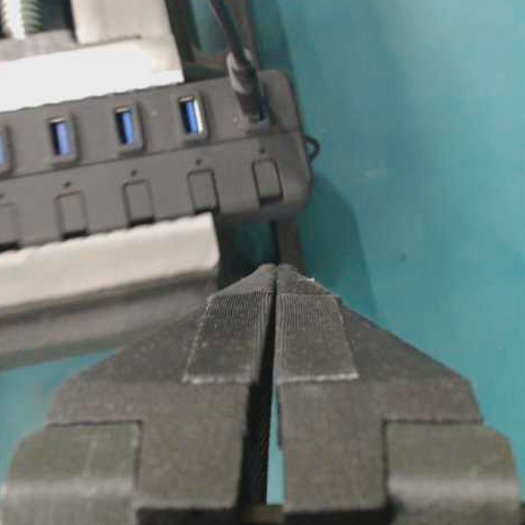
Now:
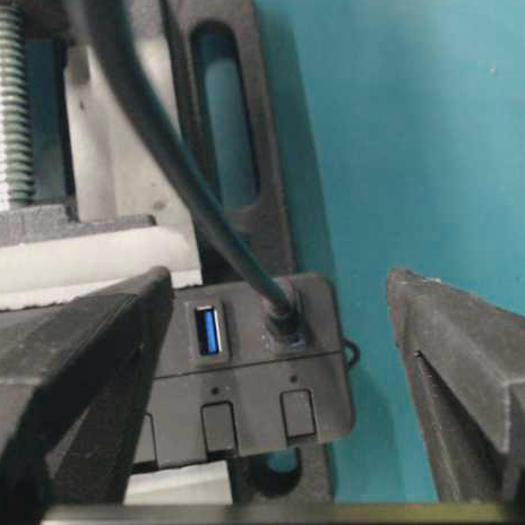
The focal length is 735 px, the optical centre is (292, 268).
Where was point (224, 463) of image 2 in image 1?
[209, 216]
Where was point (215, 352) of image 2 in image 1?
[196, 132]
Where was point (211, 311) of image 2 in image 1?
[191, 102]
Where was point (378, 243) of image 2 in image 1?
[336, 80]
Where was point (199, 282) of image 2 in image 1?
[181, 80]
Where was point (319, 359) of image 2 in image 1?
[282, 135]
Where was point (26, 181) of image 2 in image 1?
[37, 18]
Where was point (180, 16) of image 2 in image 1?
out of view
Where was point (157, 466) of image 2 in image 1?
[155, 219]
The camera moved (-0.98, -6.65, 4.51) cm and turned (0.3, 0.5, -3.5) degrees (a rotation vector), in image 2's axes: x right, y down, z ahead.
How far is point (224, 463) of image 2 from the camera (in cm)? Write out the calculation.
Match in image 1: (209, 216)
Lens distortion: small
With the camera's turn undone = (209, 216) rotated by (-0.3, -0.5, 3.5) degrees = (206, 215)
Shift in y = 215 - 463 = -248 px
Pixels from centre = 215 - 268 = -53 px
Depth = (focal length * move down - pixels from centre * move ahead) / shift = (735 * (-6.65) - (-53) * 4.51) / (-248) = (-4887.75 - (-239.03)) / (-248) = -4648.72 / (-248) = 18.7 cm
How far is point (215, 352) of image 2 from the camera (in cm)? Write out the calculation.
Match in image 1: (196, 132)
Lens distortion: small
With the camera's turn undone = (196, 132) rotated by (-0.3, -0.5, 3.5) degrees = (198, 130)
Shift in y = 130 - 352 = -222 px
Pixels from centre = 130 - 268 = -138 px
Depth = (focal length * move down - pixels from centre * move ahead) / shift = (735 * (-6.65) - (-138) * 4.51) / (-222) = (-4887.75 - (-622.38)) / (-222) = -4265.37 / (-222) = 19.2 cm
